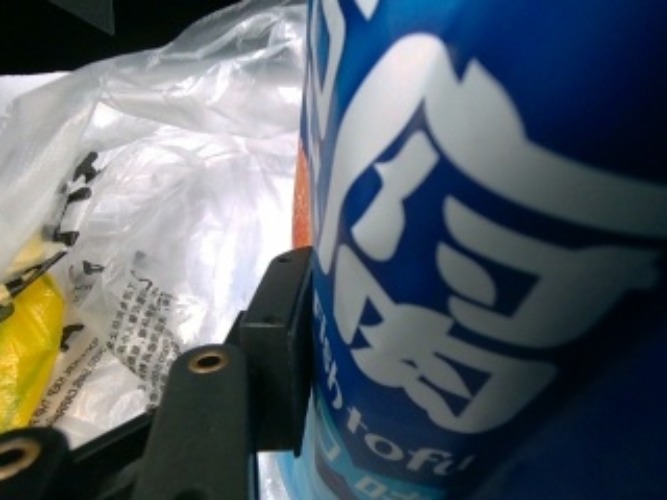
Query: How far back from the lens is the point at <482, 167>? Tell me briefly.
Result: From where the picture was taken, the point at <482, 167> is about 4.1 centimetres away.
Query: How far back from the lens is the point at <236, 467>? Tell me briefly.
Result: From where the picture was taken, the point at <236, 467> is about 5.4 centimetres away.
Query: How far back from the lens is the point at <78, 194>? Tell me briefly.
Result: From where the picture was taken, the point at <78, 194> is about 18.2 centimetres away.
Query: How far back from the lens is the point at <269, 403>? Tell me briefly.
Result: From where the picture was taken, the point at <269, 403> is about 7.9 centimetres away.
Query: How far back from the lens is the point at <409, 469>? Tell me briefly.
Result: From where the picture was taken, the point at <409, 469> is about 7.0 centimetres away.
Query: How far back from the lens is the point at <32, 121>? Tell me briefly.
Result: From where the picture was taken, the point at <32, 121> is about 13.6 centimetres away.
